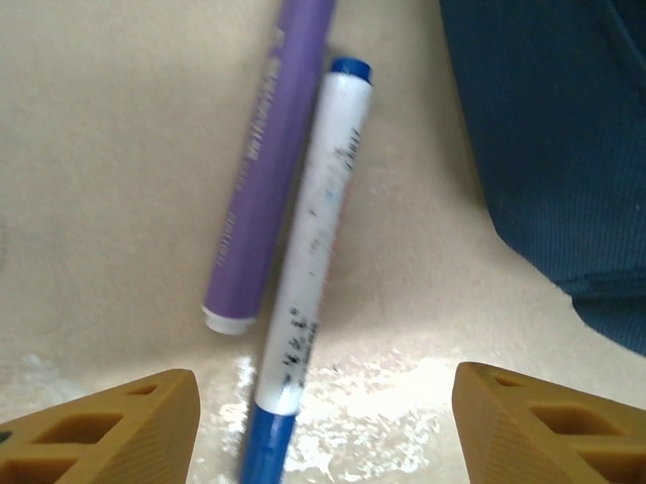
Point (462, 367) is how far from the camera?
About 3.4 inches.

What distance is point (62, 19) from the camera at?
About 4.1 inches.

Which is more close to camera, point (472, 436) or point (463, 68)?
Point (472, 436).

Depth estimate for point (314, 305), please.
About 4.4 inches.

Let me know whether point (213, 179) is farther from the camera than 2.9 inches.
Yes.

What is the distance between the camera and point (242, 235)?
About 4.2 inches.

How far off is point (242, 235) from point (213, 179)?
About 0.9 inches.

